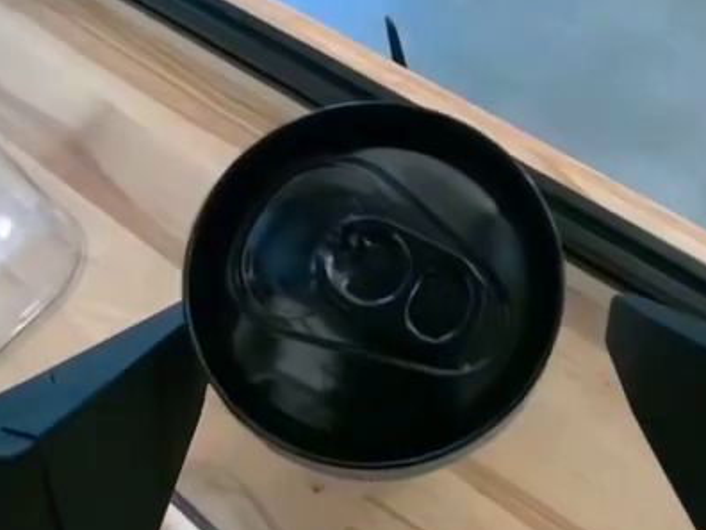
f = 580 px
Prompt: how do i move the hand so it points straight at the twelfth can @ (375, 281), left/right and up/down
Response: Left by 0.009 metres, up by 0.018 metres.

